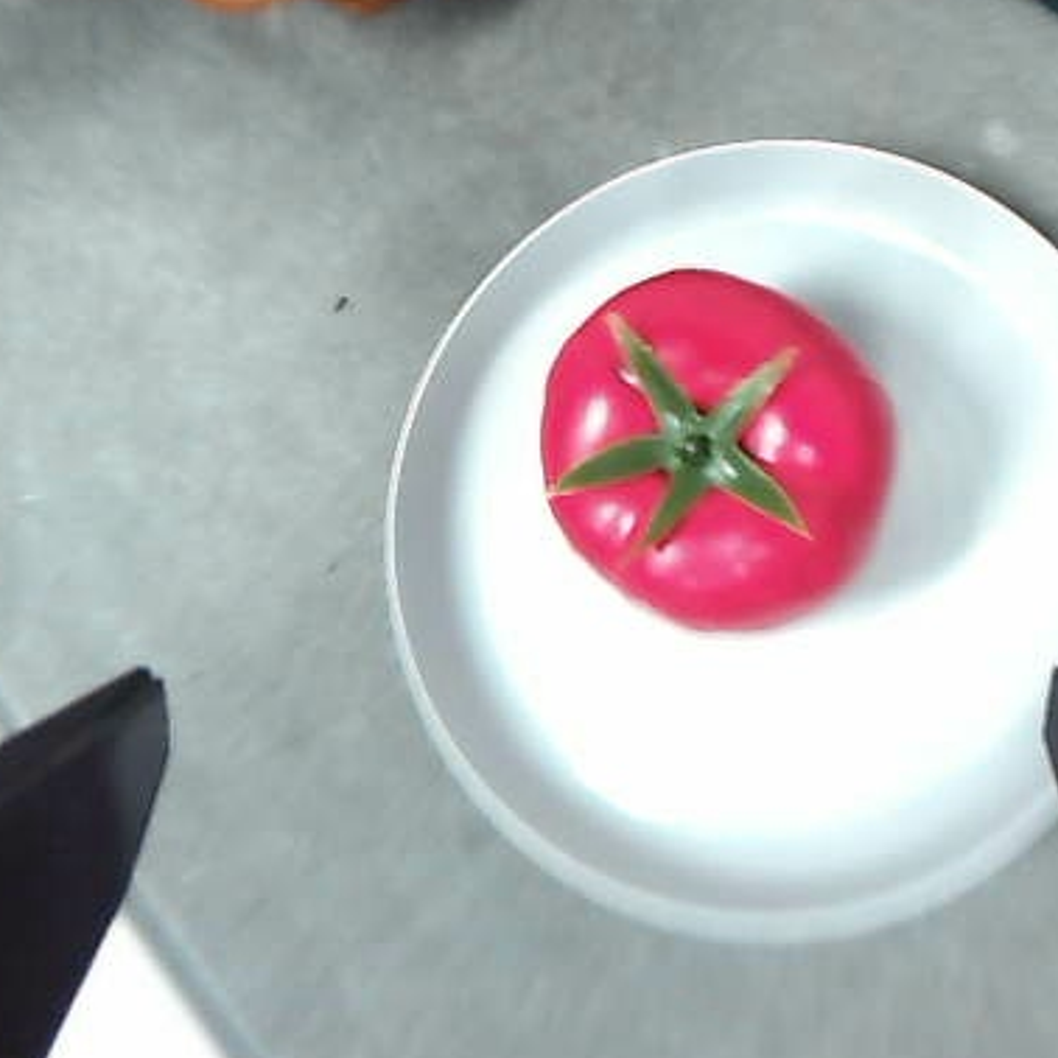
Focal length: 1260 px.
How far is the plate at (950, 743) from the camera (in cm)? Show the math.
Physical span ≈ 18.8 cm
Edges: (558, 876), (991, 199)
Span in pixels = √((991 − 558)² + (876 − 199)²) = 804 px
Distance = focal length × physical span ÷ span in pixels = 1260 × 18.8 ÷ 804 = 29.5 cm
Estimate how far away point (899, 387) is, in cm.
30.7
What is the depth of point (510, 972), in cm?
30.6
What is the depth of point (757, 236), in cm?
32.7
